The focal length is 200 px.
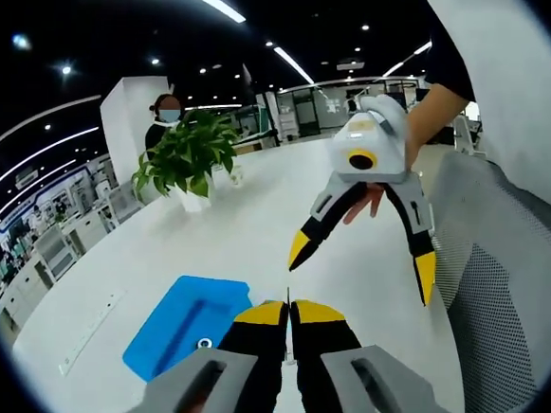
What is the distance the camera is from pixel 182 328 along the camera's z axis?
22.8 cm

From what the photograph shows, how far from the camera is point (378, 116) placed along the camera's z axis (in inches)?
6.14

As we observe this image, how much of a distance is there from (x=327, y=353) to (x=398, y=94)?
6.587 m

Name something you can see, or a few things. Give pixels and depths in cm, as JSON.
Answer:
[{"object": "potted plant", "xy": [185, 157], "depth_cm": 49.1}, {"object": "container", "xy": [185, 323], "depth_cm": 23.6}]

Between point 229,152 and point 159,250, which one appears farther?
point 229,152

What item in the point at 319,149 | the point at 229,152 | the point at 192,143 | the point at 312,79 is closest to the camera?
the point at 192,143

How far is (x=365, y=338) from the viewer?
0.168 m

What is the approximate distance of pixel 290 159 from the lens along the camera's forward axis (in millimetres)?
1085

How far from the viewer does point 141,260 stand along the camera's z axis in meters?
0.440

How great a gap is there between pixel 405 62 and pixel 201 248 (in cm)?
651.8

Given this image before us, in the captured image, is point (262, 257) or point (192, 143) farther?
point (192, 143)

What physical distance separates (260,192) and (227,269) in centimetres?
37.8

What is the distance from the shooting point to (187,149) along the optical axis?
0.510 meters

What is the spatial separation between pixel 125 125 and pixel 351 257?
349.3 cm

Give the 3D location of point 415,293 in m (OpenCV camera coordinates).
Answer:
(0.179, 0.112, 0.194)

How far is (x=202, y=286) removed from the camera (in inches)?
10.16

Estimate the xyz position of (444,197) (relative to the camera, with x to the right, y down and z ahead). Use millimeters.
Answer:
(278, -17, 245)

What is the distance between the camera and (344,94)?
4983 mm
